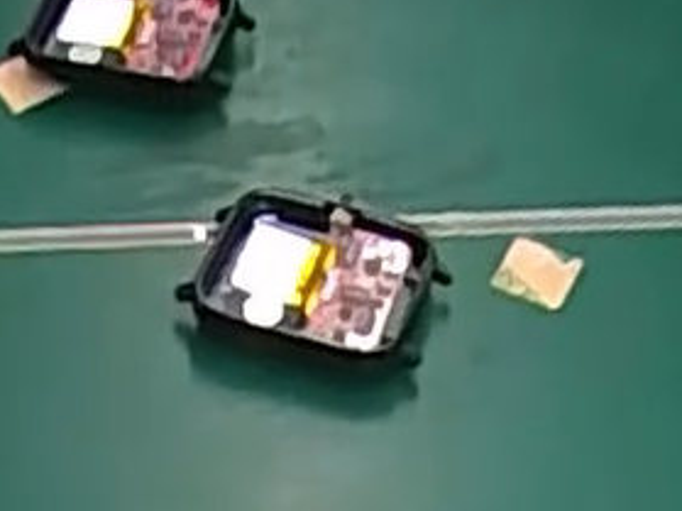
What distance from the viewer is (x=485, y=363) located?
338 mm

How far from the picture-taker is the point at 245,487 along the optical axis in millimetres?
311

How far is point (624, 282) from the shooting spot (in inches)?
13.68

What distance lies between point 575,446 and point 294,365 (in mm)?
57

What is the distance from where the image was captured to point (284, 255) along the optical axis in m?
0.338

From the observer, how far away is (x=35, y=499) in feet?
1.012

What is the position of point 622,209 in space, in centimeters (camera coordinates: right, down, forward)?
(6.0, -1.0, 35.7)

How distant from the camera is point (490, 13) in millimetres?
392

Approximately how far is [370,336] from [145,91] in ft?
0.270

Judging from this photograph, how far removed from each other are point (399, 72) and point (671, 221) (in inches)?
2.73

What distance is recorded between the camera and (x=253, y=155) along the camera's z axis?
364 millimetres

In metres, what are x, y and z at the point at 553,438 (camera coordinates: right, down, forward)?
(0.041, 0.036, 0.326)

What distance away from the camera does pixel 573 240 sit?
35.2 cm

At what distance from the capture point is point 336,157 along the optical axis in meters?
0.366

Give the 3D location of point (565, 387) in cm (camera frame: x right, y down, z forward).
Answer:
(4.5, 2.6, 33.3)
